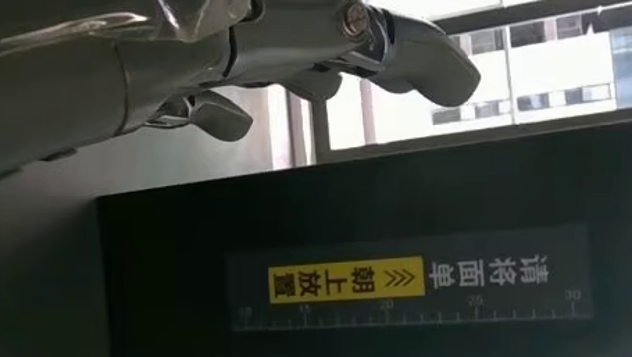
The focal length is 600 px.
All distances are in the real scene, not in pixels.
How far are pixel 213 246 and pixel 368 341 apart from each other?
0.354ft

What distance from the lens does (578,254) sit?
0.29 metres

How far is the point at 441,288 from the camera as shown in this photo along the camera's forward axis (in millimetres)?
307

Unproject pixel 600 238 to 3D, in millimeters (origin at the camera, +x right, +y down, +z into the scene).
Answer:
(138, 29, 285)

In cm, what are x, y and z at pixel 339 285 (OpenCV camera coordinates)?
(1.3, 5.9, 32.6)

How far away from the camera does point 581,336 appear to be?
282 millimetres

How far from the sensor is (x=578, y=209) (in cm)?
28.9

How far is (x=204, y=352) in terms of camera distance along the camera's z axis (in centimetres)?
35.1

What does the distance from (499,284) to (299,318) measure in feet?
0.36

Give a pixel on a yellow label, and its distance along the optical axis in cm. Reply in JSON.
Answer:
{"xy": [347, 282], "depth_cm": 32.4}

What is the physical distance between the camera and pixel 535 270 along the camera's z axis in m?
0.29

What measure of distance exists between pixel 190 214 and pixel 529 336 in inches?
8.01

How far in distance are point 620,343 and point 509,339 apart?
51 mm

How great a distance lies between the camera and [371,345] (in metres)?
0.32

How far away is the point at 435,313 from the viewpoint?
30.7cm
